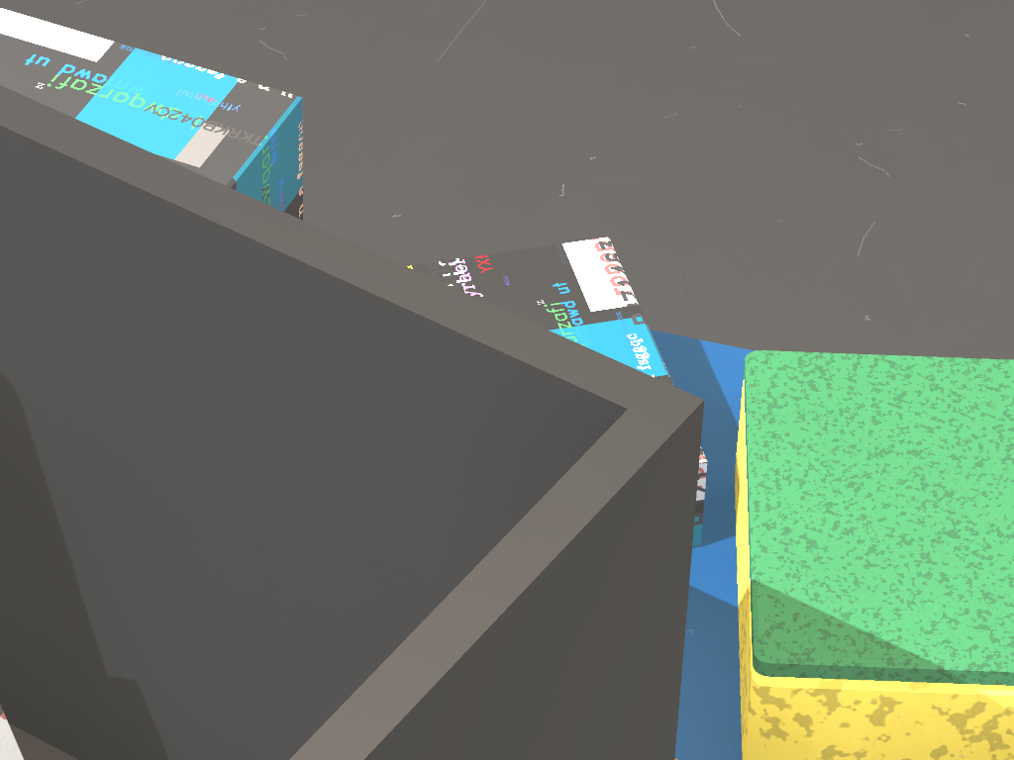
the surface at (46,192) range from camera:
778 mm
the surface at (622,100) depth:
2295 mm
measured depth of the surface at (752,665):
869 mm
direct distance the surface at (720,573)–the surface at (296,526):
168 mm
the surface at (157,343) to the surface at (622,100) dist:
1524 mm
the surface at (296,526) camera range:
792 mm
